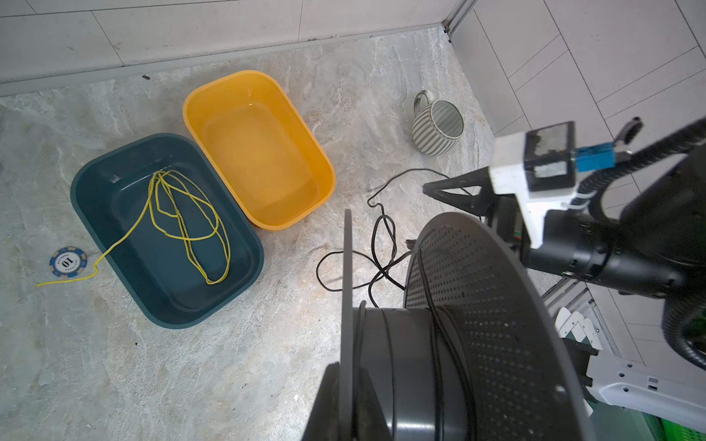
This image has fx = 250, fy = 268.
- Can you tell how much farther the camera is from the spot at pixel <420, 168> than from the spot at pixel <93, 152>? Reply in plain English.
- Along the optical axis, the spot at pixel <420, 168> lies beyond the spot at pixel <93, 152> by 18.1 cm.
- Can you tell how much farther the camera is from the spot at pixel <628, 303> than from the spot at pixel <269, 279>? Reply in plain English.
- Along the optical axis, the spot at pixel <628, 303> lies beyond the spot at pixel <269, 279> by 17.0 cm.
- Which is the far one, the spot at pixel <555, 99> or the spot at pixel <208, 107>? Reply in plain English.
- Of the spot at pixel <555, 99> and the spot at pixel <208, 107>, the one farther from the camera is the spot at pixel <555, 99>.
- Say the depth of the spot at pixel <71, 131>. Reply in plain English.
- By my estimate, the spot at pixel <71, 131> is 37.7 cm from the camera.
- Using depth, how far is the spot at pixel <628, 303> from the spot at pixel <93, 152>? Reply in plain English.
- Measured point to point, the spot at pixel <628, 303> and the spot at pixel <93, 152> are 112.9 cm apart.
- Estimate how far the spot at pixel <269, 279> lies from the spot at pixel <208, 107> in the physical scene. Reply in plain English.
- The real-world distance between the spot at pixel <208, 107> and the spot at pixel <269, 279> is approximately 28.7 cm.
